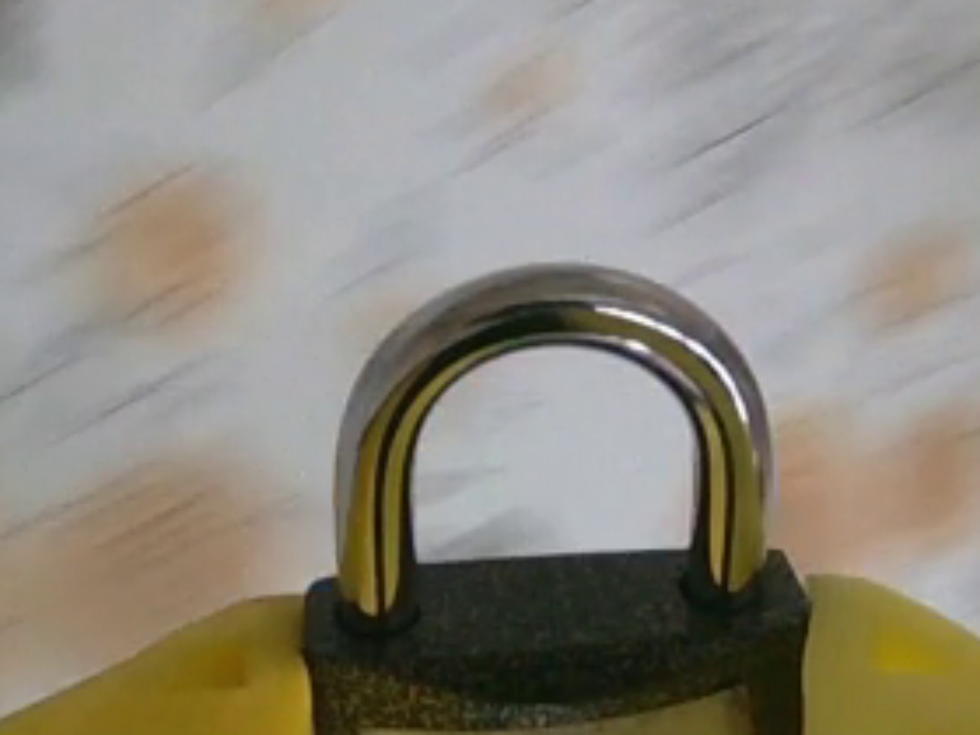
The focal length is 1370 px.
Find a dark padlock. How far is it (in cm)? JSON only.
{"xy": [554, 733], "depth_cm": 8.2}
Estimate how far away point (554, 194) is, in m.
0.202
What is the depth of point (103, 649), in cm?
16.2
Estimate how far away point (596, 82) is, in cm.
20.7
